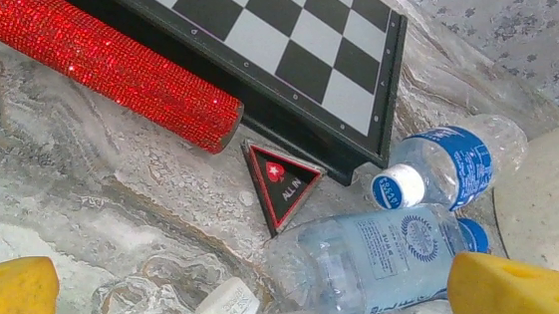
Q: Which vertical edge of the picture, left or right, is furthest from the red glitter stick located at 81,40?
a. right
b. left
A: a. right
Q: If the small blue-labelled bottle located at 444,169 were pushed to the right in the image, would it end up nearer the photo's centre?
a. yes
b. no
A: b. no
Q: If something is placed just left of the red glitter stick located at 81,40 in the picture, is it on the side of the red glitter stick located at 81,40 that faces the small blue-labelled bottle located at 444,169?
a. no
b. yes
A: a. no
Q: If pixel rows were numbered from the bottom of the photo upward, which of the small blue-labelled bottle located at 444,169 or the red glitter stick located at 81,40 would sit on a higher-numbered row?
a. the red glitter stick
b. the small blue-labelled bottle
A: a. the red glitter stick
